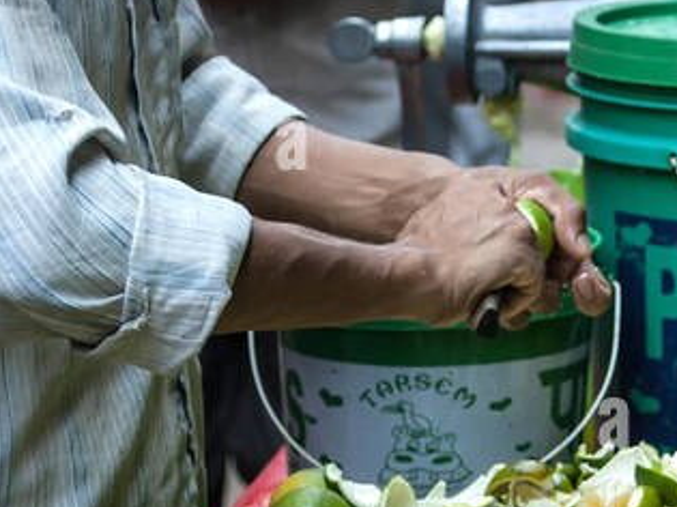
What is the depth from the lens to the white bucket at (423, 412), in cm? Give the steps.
Opposite edges: (281, 410), (601, 380)
True size across the view: about 31.5 cm
Size in pixels = sqrt((601 - 281)^2 + (410 - 380)^2) = 321 px
Focal length: about 2760 px
Depth = focal length * true size / size in pixels = 2760 * 31.5 / 321 = 270.8 cm
